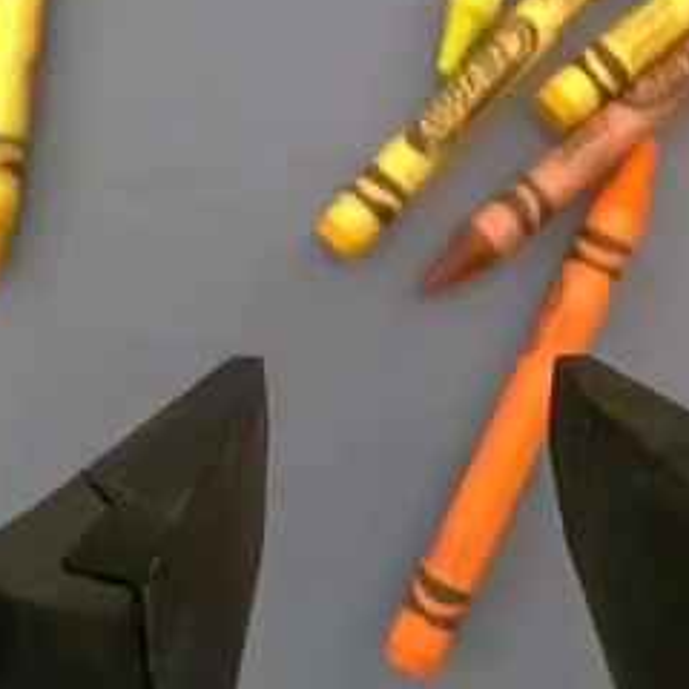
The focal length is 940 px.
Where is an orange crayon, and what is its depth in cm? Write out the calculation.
Pixel: (521, 420)
Endpoints: (407, 670), (654, 139)
Size in the image = √((654 − 407)² + (670 − 139)²) = 586 px
Actual size ≈ 9.3 cm
Depth = focal length × actual size / size in the image = 940 × 9.3 / 586 = 14.9 cm
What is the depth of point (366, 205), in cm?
15.0
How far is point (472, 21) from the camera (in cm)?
15.4
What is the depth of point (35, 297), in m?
0.153
